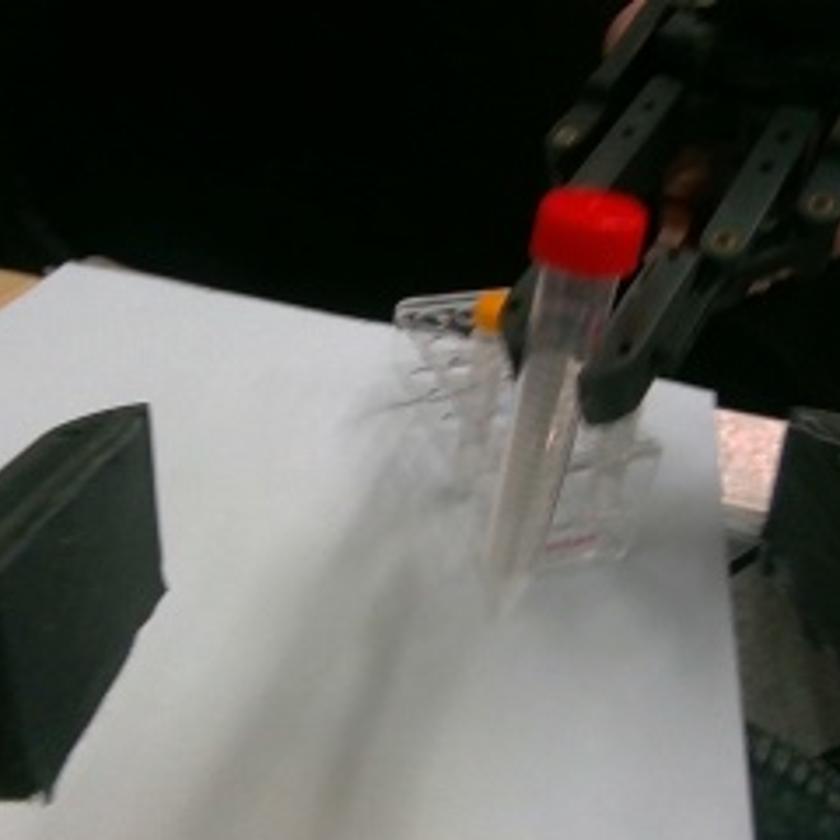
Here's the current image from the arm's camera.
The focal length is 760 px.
Before I pick it up, is the bright red cap wider than 0.89 centimetres?
Yes
Depth reading at the bright red cap? Answer in a sentence.
From where the picture was taken, the bright red cap is about 14.5 centimetres away.
